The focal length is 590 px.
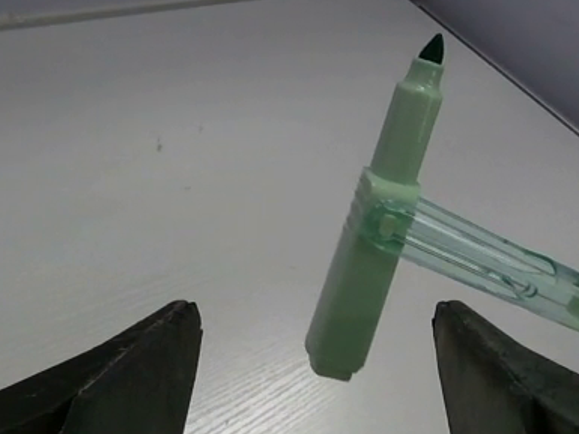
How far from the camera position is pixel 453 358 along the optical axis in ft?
0.407

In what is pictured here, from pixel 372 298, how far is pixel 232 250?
0.317 metres

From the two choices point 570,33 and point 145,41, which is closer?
point 145,41

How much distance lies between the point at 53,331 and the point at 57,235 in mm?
77

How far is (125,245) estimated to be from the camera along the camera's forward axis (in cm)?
42.2

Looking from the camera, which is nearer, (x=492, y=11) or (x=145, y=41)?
(x=145, y=41)

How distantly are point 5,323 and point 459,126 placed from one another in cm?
46.5

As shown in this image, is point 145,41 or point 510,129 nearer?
point 145,41

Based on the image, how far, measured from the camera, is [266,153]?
523 mm

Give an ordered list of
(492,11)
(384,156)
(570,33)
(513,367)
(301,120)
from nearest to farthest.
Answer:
1. (513,367)
2. (384,156)
3. (301,120)
4. (570,33)
5. (492,11)

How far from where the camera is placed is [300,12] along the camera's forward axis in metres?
0.712

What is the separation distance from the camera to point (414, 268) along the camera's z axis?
18.39 inches

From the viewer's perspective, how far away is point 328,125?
57.1 centimetres

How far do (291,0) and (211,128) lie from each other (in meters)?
0.278

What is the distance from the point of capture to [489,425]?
0.094 metres

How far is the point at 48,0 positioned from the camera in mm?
600

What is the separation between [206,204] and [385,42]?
14.40 inches

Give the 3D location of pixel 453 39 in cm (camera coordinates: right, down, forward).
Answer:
(21.3, -23.0, 75.9)

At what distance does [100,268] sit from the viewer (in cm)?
40.6

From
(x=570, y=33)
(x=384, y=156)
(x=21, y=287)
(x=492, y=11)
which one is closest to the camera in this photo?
(x=384, y=156)

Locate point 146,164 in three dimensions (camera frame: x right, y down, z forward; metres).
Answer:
(-0.113, -0.041, 0.481)

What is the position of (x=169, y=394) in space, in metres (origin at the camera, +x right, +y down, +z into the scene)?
(-0.025, 0.038, 0.125)

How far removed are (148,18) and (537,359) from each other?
605mm
